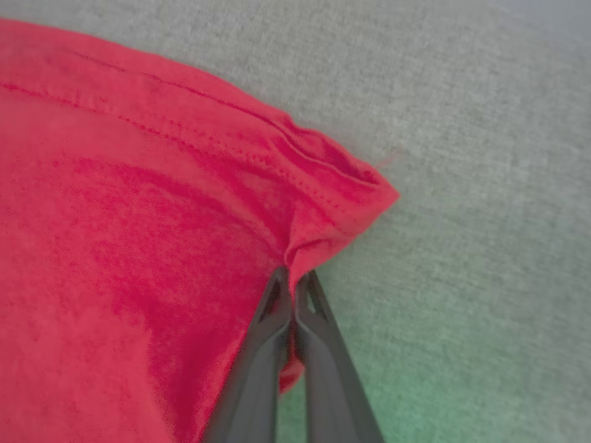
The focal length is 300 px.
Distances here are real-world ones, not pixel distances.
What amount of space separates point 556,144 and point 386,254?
7.0 cm

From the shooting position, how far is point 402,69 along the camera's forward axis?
0.348 ft

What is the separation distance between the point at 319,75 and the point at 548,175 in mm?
85

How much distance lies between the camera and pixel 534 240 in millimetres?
102

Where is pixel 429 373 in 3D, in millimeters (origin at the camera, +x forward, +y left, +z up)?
(102, -45, -51)

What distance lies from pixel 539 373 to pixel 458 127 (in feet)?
0.28

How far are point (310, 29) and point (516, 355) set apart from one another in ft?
0.43

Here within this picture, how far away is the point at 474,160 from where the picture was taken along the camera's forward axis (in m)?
0.10

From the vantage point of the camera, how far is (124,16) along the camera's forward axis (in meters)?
0.11

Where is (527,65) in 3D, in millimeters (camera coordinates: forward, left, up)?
(106, -82, 55)

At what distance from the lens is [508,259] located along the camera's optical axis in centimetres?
10.2

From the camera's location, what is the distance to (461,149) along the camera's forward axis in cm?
10.4

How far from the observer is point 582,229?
10.2cm

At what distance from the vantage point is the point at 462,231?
0.10 meters

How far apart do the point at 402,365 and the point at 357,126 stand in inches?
3.24

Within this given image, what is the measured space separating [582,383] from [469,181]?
7.7 cm

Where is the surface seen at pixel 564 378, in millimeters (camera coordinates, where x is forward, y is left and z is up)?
(101, -90, -52)

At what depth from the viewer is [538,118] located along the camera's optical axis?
0.343 ft
